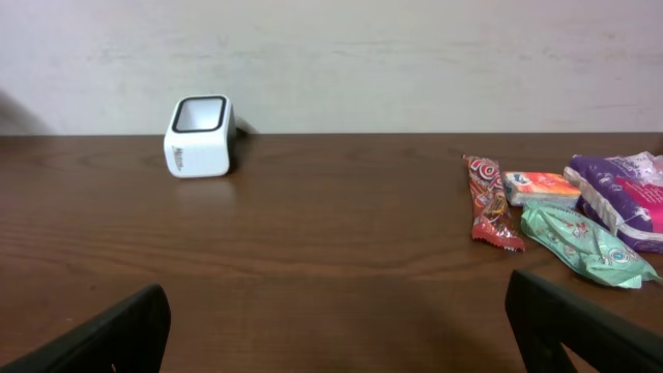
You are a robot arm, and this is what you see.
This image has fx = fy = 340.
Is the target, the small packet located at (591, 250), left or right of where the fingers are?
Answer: right
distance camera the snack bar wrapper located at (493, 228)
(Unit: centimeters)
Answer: 34.3 centimetres
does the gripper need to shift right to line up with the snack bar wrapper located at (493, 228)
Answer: yes
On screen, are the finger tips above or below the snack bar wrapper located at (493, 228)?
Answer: below
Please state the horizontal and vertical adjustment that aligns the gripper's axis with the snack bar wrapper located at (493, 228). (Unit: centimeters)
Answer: right: 16.8 centimetres, down: 11.2 centimetres
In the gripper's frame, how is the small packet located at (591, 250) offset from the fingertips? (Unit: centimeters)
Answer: right: 23.6 centimetres, down: 10.7 centimetres, forward: 17.9 centimetres
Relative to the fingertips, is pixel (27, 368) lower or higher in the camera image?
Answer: lower
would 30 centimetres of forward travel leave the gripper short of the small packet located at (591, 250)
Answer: no
